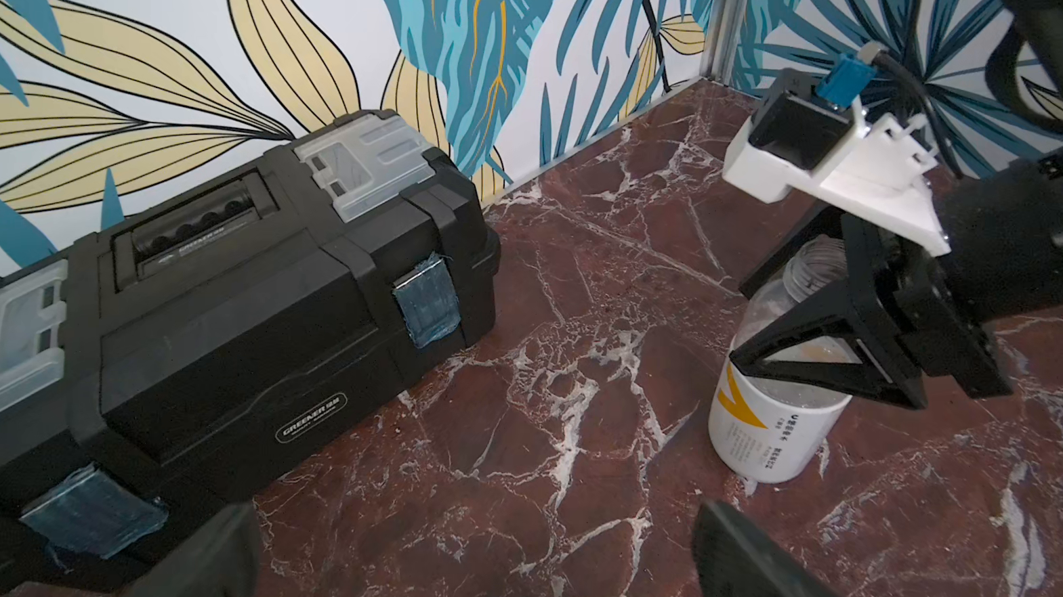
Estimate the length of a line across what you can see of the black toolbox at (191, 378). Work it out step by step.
Actual size ≈ 23.8 cm
Endpoints: (91, 234), (266, 484)
Apparent size = √((266 - 91)² + (484 - 234)²) = 305 px
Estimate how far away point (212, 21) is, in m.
0.384
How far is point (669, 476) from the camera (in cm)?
36.0
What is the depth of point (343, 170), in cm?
38.0
